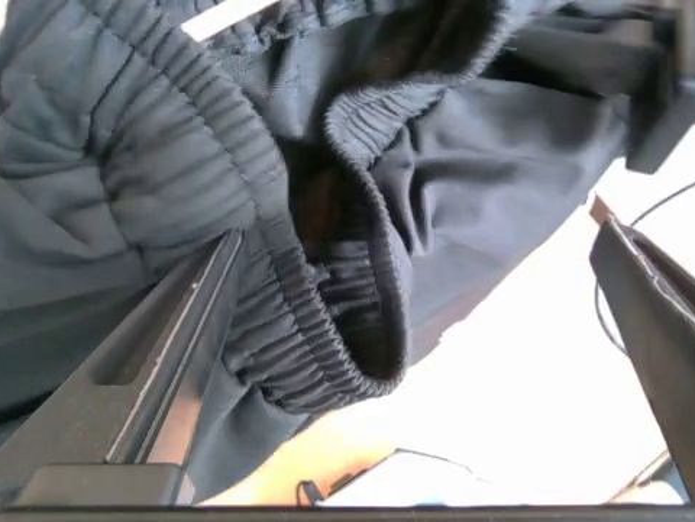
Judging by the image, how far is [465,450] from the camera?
3.959 feet

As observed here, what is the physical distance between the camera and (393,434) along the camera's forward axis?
1210mm

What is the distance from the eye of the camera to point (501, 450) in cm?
121.6

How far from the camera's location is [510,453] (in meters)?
1.214

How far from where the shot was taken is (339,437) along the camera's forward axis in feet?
3.934

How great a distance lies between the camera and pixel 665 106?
214 millimetres

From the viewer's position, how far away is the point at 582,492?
3.864 ft
